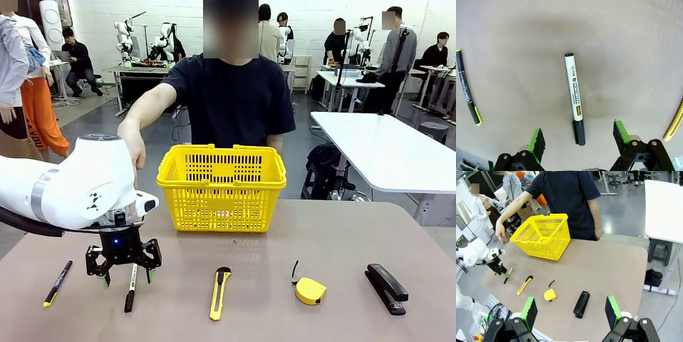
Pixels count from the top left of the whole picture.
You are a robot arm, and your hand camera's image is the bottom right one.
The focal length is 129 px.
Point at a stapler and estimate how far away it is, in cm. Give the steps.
Location: (581, 304)
Endpoints: (576, 317), (586, 291)
Size in pixels = √((586 - 576)² + (317 - 291)²) = 28 px
True size ≈ 12.2 cm
Depth = focal length · true size / size in pixels = 129 · 12.2 / 28 = 56.2 cm
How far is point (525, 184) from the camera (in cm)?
219.1
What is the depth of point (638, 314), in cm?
118.1
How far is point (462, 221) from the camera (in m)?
3.04
